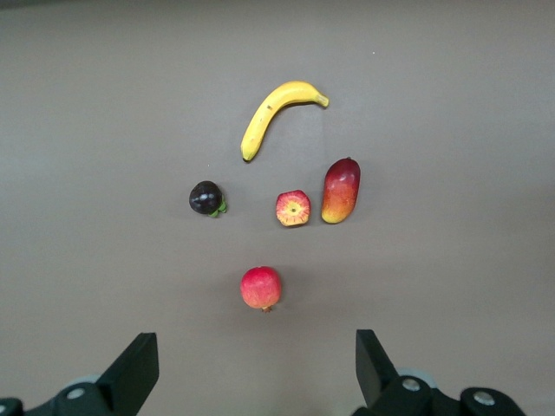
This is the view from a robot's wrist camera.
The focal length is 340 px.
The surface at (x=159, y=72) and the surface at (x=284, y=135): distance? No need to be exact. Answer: 267 millimetres
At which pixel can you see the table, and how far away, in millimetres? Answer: (x=253, y=373), 691 millimetres
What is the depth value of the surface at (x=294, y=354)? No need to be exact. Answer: 683 millimetres
